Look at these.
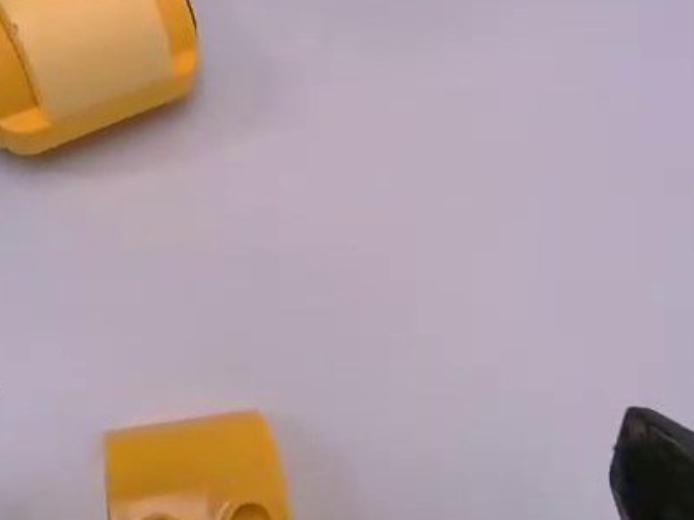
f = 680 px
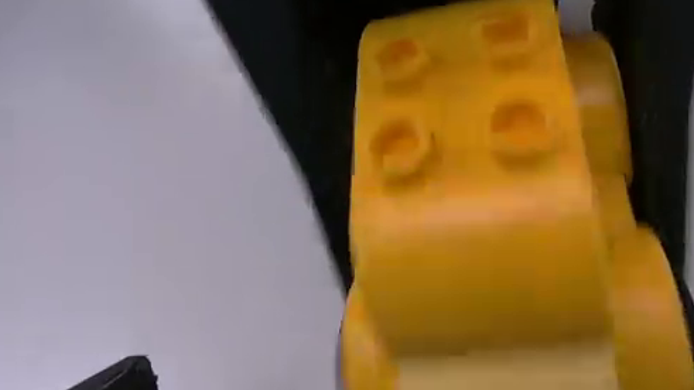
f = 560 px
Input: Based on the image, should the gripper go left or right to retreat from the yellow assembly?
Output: left
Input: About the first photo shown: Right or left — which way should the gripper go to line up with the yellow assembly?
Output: left
